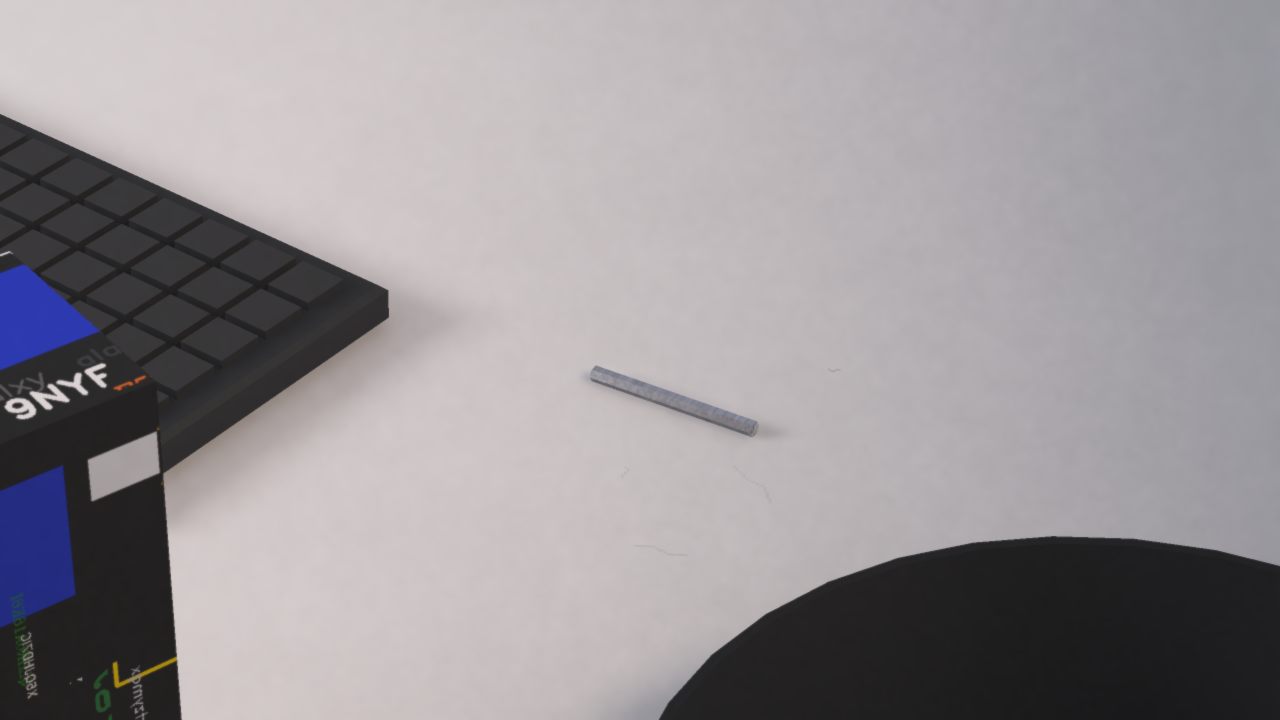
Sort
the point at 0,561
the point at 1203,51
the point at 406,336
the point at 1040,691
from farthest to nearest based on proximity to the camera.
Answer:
the point at 1203,51 → the point at 406,336 → the point at 1040,691 → the point at 0,561

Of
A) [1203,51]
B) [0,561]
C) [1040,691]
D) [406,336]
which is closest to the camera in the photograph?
[0,561]

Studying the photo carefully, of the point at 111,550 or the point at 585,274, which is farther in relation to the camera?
the point at 585,274

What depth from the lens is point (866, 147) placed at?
105.4 cm

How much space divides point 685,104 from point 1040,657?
0.319m

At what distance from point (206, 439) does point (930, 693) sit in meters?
0.230

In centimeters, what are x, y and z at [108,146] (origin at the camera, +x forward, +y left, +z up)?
(104.2, 17.5, 7.0)

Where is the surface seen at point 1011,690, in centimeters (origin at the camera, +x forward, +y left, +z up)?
(81.3, -9.5, -8.5)

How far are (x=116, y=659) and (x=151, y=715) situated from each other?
2.1cm

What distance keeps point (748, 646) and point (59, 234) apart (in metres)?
0.299

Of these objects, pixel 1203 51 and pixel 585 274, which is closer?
pixel 585 274

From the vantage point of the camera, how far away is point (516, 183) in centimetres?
103.0

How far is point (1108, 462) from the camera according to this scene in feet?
3.004

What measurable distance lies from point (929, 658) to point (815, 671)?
0.112 feet

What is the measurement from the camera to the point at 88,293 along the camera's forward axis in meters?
0.946

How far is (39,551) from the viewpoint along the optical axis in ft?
2.152

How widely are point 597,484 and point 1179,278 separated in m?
0.214

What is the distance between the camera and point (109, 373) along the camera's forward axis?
2.147 feet

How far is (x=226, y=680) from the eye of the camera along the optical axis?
0.828m

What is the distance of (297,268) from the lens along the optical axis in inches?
37.63

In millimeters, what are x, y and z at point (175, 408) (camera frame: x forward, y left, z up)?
(901, 132, -14)

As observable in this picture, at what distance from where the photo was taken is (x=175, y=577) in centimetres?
86.2
